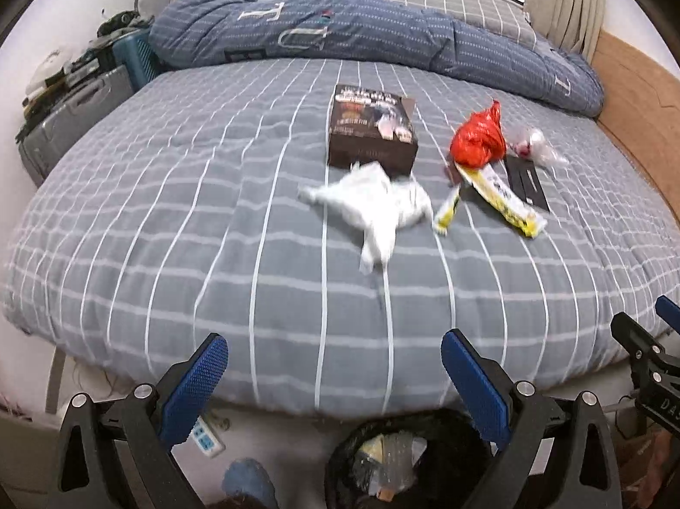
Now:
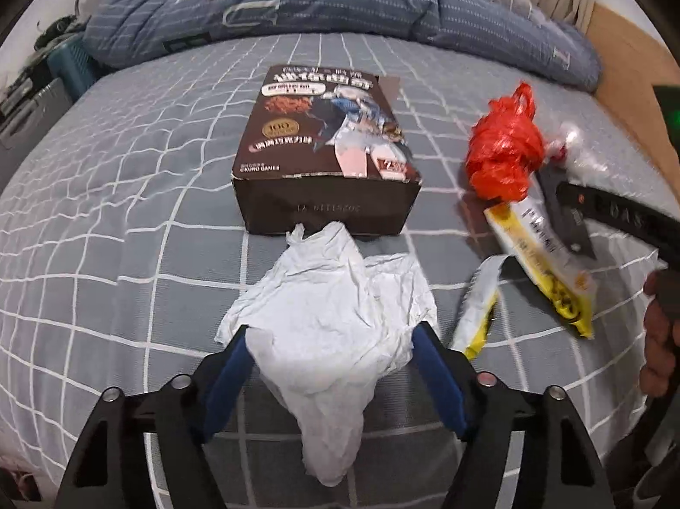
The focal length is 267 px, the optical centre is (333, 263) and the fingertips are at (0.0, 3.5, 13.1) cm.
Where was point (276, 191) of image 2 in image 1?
[349, 142]
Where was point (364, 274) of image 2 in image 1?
[390, 186]
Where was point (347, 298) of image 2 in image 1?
[381, 189]
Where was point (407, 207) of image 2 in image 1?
[412, 158]
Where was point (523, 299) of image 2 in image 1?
[484, 215]
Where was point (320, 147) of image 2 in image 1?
[371, 125]
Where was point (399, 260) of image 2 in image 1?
[408, 184]
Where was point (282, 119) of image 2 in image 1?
[351, 111]
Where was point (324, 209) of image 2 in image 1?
[369, 155]
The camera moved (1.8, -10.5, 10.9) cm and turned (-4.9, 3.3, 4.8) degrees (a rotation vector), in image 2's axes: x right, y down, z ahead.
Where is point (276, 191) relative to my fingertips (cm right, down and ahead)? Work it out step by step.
Match in image 1: (349, 142)
Lens distortion: too large to triangulate
Depth ≈ 11.6 cm
Right of the camera ≈ -2.6 cm
Down from the camera ≈ -3.3 cm
Offset = (right, down, depth) - fingertips = (-2.6, -3.3, 11.6) - (0.0, 3.5, 13.1) = (-2.6, -6.8, -1.5) cm
Between the fingers? no
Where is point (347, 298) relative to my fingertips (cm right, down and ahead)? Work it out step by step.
Match in image 1: (381, 189)
Lens distortion: small
Without the rotation = (381, 189) rotated by (4.9, -3.3, -4.8) degrees = (359, 161)
Shift in y = 161 - 298 = -137 px
Pixels from centre = 161 - 263 = -102 px
Depth = (focal length × move down - pixels from centre × move ahead) / shift = (267 × (-10.5) - (-102) × 10.9) / (-137) = (-2803.5 - (-1111.8)) / (-137) = -1691.7 / (-137) = 12.3 cm
Right of the camera = (x - centre x) × depth / focal length = (347 - 333) × 12.3 / 267 = 0.6 cm
Down from the camera = (y - centre y) × depth / focal length = (298 - 263) × 12.3 / 267 = 1.6 cm
Offset = (right, down, depth) - fingertips = (0.6, 1.6, 12.3) - (0.0, 3.5, 13.1) = (0.6, -1.9, -0.8) cm
Between the fingers? no
